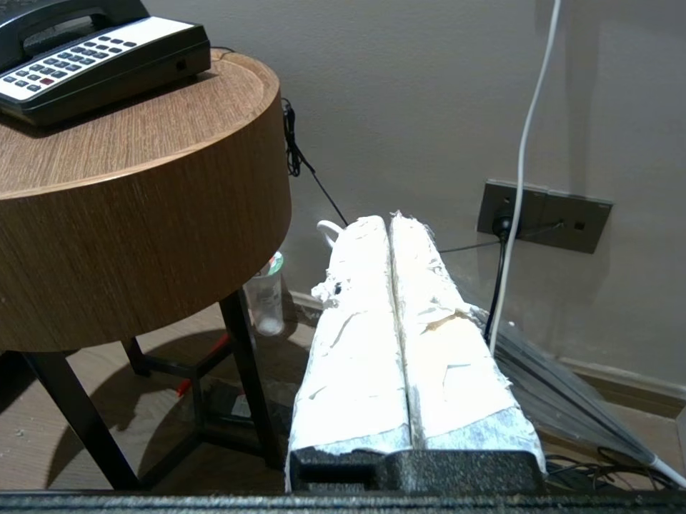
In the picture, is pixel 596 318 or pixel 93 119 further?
pixel 596 318

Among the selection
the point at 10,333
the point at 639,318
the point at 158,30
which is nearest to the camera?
the point at 10,333

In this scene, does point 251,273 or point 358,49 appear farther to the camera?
point 358,49

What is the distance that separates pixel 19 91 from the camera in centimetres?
40.8

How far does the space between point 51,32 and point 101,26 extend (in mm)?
51

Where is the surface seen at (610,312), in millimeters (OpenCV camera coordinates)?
(440, 91, 745)

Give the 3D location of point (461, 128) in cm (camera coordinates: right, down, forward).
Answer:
(16.9, -18.2, 65.0)

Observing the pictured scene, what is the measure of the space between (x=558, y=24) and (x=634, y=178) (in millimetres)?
229

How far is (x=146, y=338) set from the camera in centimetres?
103.0

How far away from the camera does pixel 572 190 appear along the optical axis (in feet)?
2.114

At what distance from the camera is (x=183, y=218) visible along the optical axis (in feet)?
1.256

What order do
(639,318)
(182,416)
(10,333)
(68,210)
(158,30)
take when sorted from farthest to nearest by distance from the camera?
(182,416) > (639,318) > (158,30) > (10,333) > (68,210)

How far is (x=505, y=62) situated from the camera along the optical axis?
0.577m

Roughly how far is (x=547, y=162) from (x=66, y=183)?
1.891 feet

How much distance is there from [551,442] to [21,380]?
1.006 meters

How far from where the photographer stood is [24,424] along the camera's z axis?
838mm

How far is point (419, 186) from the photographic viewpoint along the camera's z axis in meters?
0.730

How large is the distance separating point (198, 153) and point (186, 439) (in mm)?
606

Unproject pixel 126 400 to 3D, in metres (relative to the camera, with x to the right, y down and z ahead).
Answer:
(-0.420, 0.278, 0.891)

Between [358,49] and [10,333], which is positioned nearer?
[10,333]

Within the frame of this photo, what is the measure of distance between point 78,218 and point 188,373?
2.093 ft

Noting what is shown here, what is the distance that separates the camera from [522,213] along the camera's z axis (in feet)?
2.241

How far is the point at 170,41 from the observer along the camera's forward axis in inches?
19.01
